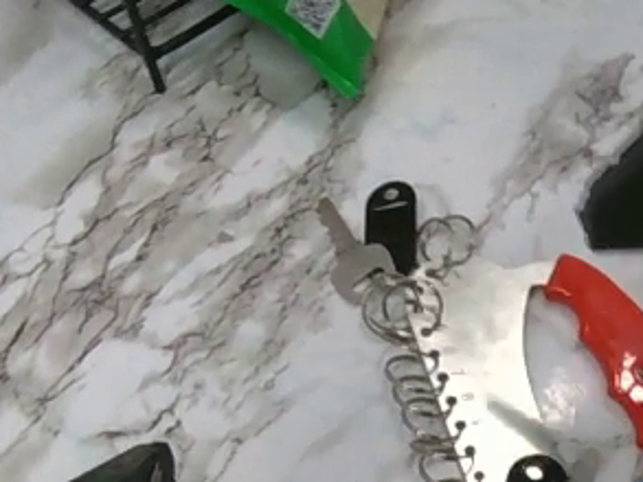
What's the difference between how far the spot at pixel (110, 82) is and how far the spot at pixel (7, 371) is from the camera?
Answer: 8.4 cm.
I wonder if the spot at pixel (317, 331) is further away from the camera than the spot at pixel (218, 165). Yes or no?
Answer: No.
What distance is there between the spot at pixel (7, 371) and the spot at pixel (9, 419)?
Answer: 2.0 cm.
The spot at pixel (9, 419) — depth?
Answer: 32.1 cm.
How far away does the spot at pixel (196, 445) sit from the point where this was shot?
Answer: 30.8 cm.
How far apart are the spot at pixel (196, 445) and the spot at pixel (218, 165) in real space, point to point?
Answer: 12.8 cm.
